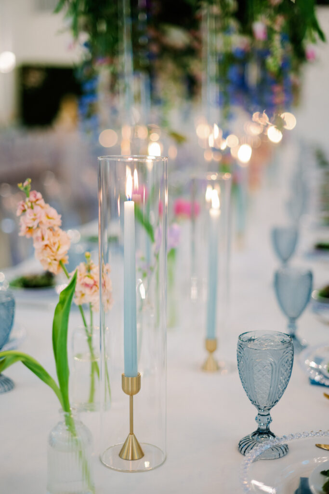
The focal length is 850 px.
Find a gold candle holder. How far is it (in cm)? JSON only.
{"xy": [131, 439], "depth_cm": 111.9}
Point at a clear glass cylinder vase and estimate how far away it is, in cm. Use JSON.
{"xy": [133, 311], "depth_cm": 109.9}
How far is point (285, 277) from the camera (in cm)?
151.9
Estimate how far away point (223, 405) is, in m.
1.289
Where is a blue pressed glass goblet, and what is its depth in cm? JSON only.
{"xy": [264, 381], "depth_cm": 110.8}
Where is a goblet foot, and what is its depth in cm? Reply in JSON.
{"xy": [258, 440], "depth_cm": 114.3}
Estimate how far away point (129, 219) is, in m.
1.087
